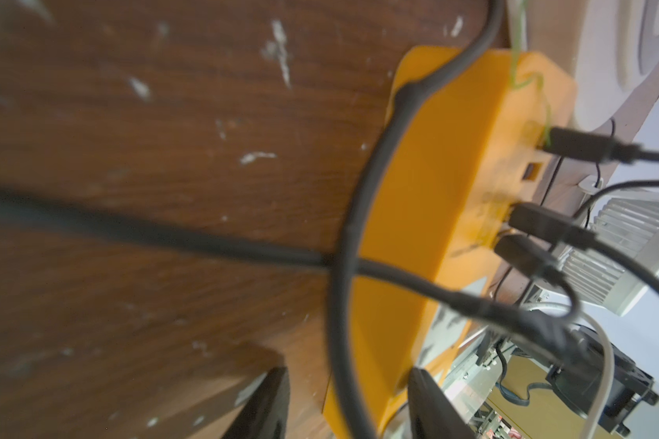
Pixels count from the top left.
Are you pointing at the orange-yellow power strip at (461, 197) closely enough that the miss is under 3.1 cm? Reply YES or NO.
NO
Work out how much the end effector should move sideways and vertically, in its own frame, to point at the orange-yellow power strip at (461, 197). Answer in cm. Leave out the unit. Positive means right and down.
(3.3, -6.0)
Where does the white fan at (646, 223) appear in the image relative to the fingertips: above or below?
above
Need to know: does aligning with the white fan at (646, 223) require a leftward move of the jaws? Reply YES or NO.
NO
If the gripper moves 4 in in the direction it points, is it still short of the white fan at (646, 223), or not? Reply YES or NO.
YES
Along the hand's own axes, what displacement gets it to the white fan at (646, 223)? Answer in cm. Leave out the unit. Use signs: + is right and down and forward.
(29.7, 3.0, 16.7)
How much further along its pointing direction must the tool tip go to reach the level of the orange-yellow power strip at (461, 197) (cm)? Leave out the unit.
0.7
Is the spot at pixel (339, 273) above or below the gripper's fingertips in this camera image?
above
